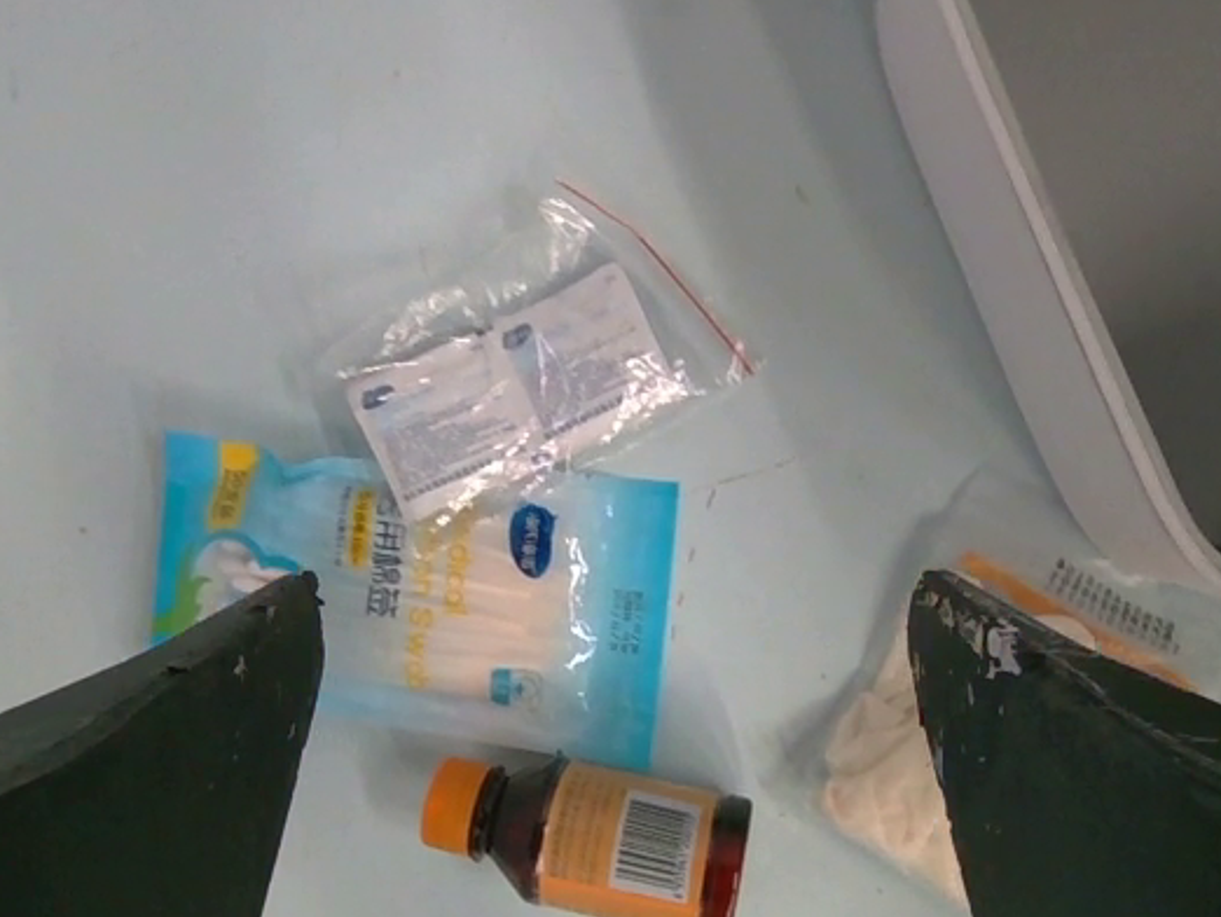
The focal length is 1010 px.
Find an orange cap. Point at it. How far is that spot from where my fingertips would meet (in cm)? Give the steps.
Where the fingertips would meet: pixel (611, 598), depth ~ 14.9 cm
Orange cap: pixel (459, 777), depth ~ 31.5 cm
Ahead = object depth - fingertip depth = 31.5 - 14.9 = 16.6 cm
Right of the fingertips ~ -4.9 cm
Down from the fingertips ~ 7.8 cm
Total distance = sqrt(ahead**2 + right**2 + down**2) = sqrt(16.6**2 + (-4.9)**2 + 7.8**2) = 19.0 cm
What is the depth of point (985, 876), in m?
0.118
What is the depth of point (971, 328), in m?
0.316
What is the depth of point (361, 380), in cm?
33.0
